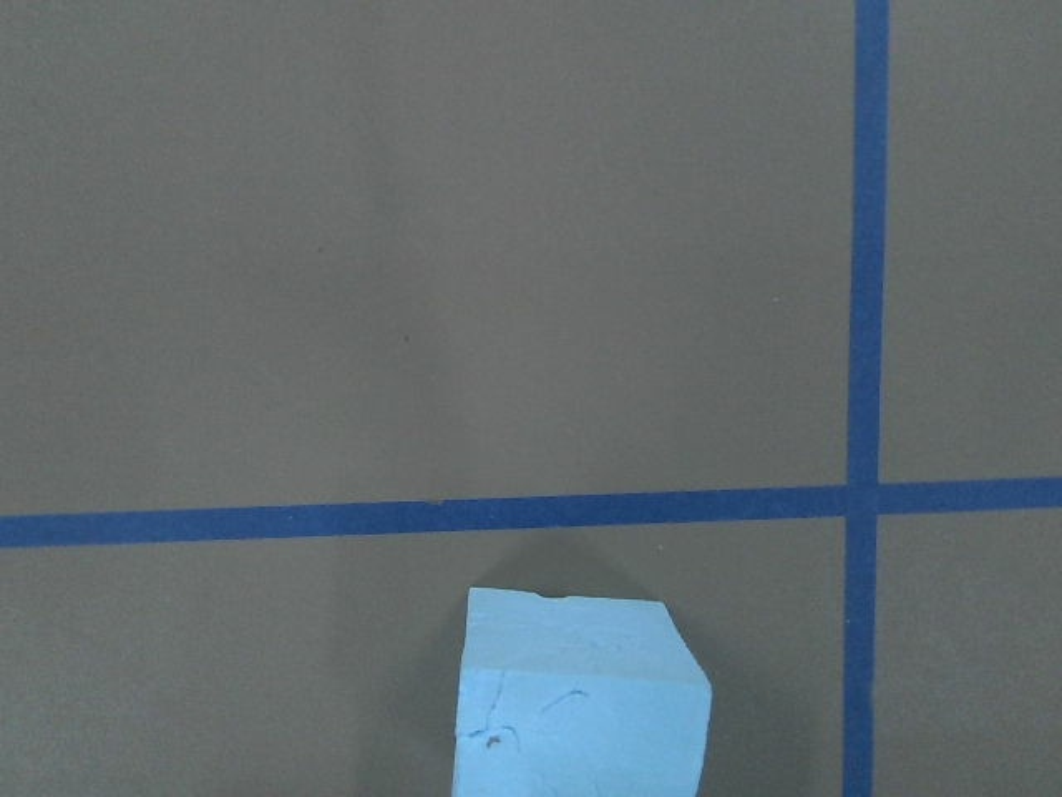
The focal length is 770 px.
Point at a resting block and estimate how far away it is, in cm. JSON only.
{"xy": [584, 696], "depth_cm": 18.4}
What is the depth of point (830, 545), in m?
0.243
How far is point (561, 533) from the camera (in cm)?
24.0
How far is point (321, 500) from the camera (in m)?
0.236
